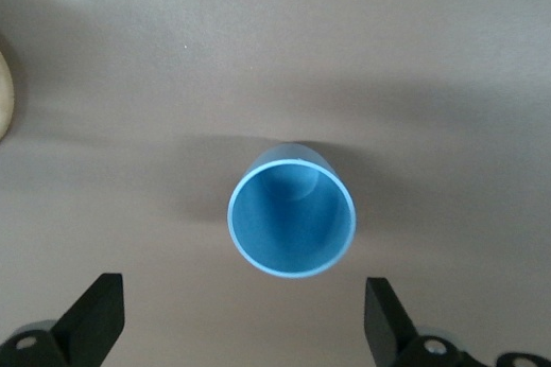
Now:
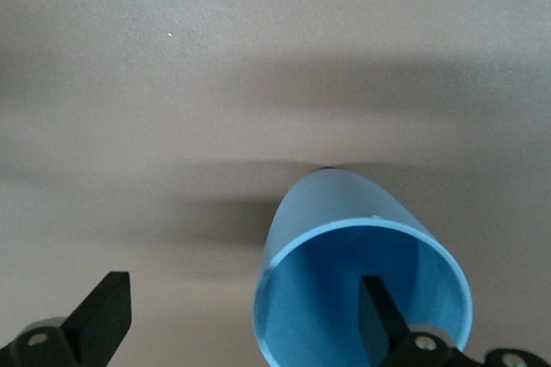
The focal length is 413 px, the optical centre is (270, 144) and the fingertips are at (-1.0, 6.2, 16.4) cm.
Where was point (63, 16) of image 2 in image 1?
[113, 31]
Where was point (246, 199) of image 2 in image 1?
[231, 162]
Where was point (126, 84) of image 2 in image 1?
[154, 79]
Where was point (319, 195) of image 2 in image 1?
[276, 154]
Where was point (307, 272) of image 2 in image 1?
[263, 196]
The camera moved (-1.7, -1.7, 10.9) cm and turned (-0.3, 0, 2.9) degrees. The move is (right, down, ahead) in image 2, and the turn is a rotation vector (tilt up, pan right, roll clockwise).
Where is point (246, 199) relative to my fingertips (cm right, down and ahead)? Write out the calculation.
In image 1: (231, 162)
Lens distortion: small
Corrected for the turn = (231, 162) rotated by (0.3, 0, -2.9) degrees = (232, 162)
Disparity in y = 162 − 199 = -37 px
Pixels from centre = 162 − 144 = 18 px
Depth = (focal length × move down − pixels from centre × move ahead) ÷ disparity = (413 × (-1.7) − 18 × 10.9) ÷ (-37) = (-702.1 − 196.2) ÷ (-37) = -898.3 ÷ (-37) = 24.3 cm
Right of the camera = (x − centre x) × depth ÷ focal length = (246 − 270) × 24.3 ÷ 413 = -1.4 cm
Down from the camera = (y − centre y) × depth ÷ focal length = (199 − 144) × 24.3 ÷ 413 = 3.2 cm
From the fingertips = (right, down, depth) − fingertips = (-1.4, 3.2, 24.3) − (-1.0, 6.2, 16.4) = (-0.4, -3.0, 7.9) cm
Between the fingers? no
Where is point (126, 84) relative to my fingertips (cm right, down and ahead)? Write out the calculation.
In image 1: (154, 79)
Lens distortion: small
Corrected for the turn = (154, 79) rotated by (0.3, 0, -2.9) degrees = (151, 83)
Disparity in x = 151 − 126 = 25 px
Pixels from centre = 151 − 270 = -119 px
Depth = (focal length × move right − pixels from centre × move ahead) ÷ disparity = (413 × (-1.7) − (-119) × 10.9) ÷ 25 = (-702.1 − (-1297.1)) ÷ 25 = 595 ÷ 25 = 23.8 cm
Right of the camera = (x − centre x) × depth ÷ focal length = (126 − 270) × 23.8 ÷ 413 = -8.3 cm
Down from the camera = (y − centre y) × depth ÷ focal length = (84 − 144) × 23.8 ÷ 413 = -3.5 cm
From the fingertips = (right, down, depth) − fingertips = (-8.3, -3.5, 23.8) − (-1.0, 6.2, 16.4) = (-7.3, -9.7, 7.4) cm
Between the fingers? no
